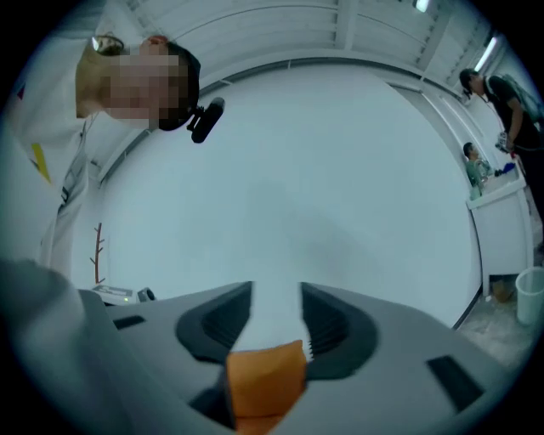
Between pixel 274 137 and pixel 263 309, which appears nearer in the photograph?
pixel 263 309

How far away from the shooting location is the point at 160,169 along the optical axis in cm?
79.1

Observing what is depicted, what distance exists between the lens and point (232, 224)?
0.576m

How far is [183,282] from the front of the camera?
1.797 feet

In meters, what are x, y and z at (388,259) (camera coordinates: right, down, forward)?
(0.498, 0.181, 0.433)

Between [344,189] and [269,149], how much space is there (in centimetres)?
43.8

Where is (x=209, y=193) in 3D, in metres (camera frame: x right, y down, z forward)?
(-0.338, -0.131, 0.639)

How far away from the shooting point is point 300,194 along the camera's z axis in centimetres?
56.1

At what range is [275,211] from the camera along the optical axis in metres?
0.559

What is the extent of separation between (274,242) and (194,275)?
1.426 ft

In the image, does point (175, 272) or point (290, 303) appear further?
point (175, 272)

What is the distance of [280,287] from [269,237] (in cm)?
21.1

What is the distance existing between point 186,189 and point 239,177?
1.150ft

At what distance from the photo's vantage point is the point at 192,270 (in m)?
0.554

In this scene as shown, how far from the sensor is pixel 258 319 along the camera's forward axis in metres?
0.458

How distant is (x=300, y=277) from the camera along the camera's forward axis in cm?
48.0
